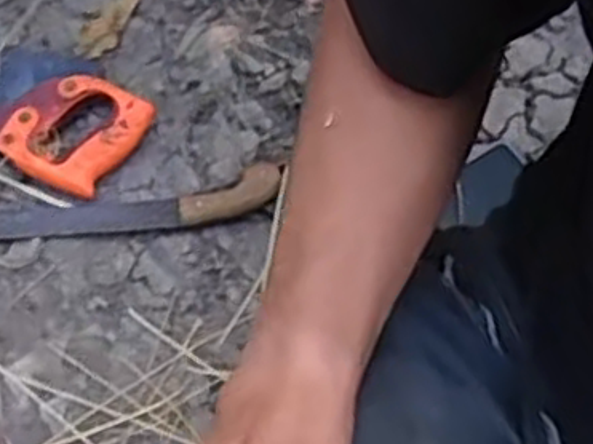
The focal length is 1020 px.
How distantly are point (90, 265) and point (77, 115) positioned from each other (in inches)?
5.69

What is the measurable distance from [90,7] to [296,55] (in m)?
0.210

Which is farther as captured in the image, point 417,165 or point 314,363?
point 417,165

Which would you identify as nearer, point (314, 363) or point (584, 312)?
point (314, 363)

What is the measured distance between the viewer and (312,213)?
0.420 m

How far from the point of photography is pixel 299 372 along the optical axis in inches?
14.88

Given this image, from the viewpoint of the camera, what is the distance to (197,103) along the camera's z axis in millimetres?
943

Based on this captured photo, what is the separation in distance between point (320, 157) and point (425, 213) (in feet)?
0.166

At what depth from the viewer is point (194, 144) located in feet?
3.037

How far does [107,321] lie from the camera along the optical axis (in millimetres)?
865

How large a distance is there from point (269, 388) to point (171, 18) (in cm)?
67.1

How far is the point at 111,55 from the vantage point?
3.163ft

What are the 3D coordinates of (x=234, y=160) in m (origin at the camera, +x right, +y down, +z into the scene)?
(-0.056, -0.056, 0.917)

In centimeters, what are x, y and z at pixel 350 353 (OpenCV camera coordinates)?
(2.1, 5.1, 39.5)

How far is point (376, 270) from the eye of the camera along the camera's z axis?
0.412 m

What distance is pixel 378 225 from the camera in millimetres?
416

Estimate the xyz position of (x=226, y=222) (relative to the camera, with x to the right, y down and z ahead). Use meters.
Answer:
(-0.061, 0.001, 0.885)

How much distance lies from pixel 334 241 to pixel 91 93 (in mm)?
572

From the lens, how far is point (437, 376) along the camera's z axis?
0.441 meters

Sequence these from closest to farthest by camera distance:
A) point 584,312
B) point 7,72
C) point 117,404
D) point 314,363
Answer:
point 314,363 < point 584,312 < point 117,404 < point 7,72

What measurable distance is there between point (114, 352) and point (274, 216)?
17.9 cm

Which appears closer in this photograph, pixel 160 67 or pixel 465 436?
pixel 465 436

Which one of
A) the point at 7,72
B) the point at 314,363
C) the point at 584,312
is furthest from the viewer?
the point at 7,72
